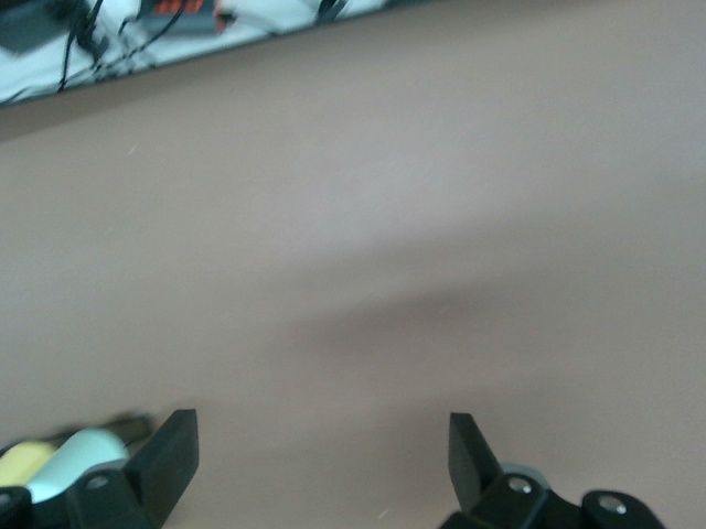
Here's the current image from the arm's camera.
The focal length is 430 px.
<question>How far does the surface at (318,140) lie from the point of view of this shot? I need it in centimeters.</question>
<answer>~53.0 cm</answer>
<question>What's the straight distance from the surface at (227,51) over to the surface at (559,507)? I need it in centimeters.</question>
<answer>~56.7 cm</answer>
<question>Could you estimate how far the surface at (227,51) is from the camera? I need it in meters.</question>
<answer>~0.521 m</answer>
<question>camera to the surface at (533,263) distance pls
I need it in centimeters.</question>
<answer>~53.5 cm</answer>
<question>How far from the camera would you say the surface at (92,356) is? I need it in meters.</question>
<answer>~0.583 m</answer>
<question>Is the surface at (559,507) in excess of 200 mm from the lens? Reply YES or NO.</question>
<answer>NO</answer>
